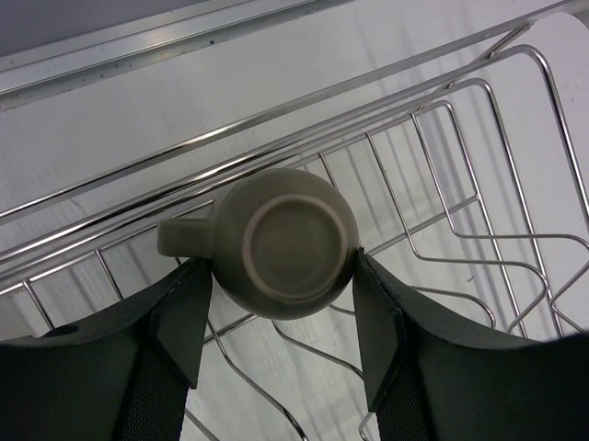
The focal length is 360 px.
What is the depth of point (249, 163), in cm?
20.7
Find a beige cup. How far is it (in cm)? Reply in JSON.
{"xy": [279, 241], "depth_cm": 12.9}
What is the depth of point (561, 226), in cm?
28.0
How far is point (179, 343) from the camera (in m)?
0.109
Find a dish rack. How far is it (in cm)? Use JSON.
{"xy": [424, 110], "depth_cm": 24.0}
